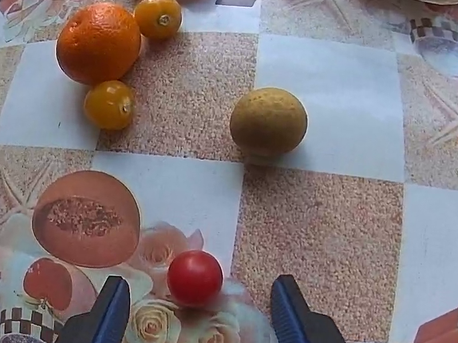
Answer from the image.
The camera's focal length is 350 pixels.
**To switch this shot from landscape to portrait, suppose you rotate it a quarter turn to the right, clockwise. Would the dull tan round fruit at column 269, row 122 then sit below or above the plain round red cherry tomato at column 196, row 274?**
Below.

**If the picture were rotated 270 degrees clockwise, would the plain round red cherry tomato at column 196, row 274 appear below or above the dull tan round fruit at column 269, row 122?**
Below.

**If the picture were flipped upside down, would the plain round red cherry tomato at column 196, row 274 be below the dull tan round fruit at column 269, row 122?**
No.

